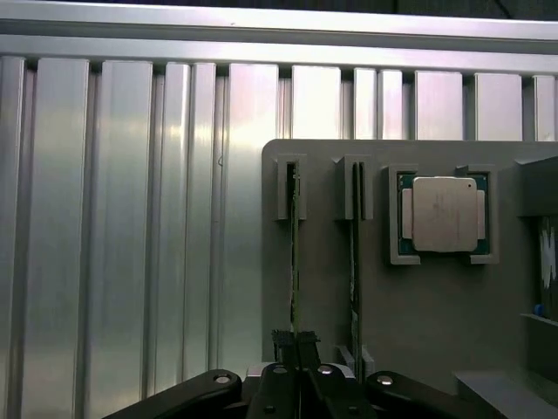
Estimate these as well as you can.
- pixel column 345, row 269 z-depth: 205 mm
- pixel column 44, row 322 depth (from camera): 204 mm
- depth of pixel column 518, row 312: 209 mm
- depth to pixel column 415, row 167: 199 mm
